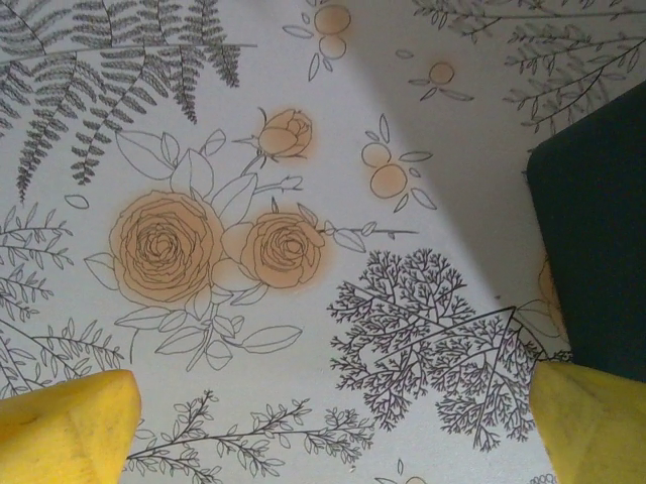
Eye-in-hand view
Operator: Please compute the straight-line distance between the spot at pixel (x=486, y=108) and the spot at pixel (x=182, y=286). I need it in m.
Robot: ~0.12 metres
Operator: Tell which is farther away: the spot at pixel (x=422, y=431) or the spot at pixel (x=114, y=420).
Robot: The spot at pixel (x=422, y=431)
Operator: Report the depth value at the spot at pixel (x=486, y=108). I need it in m.
Robot: ~0.14 metres
Operator: how far the spot at pixel (x=114, y=420) from the spot at pixel (x=501, y=194)
I need it in m.
Robot: ~0.13 metres
Operator: What depth would a depth sensor at the camera report for the spot at pixel (x=182, y=286) (m)?
Robot: ~0.14 metres
Operator: Depth to the spot at pixel (x=417, y=359), please. I need it in m.
Robot: ~0.13 metres
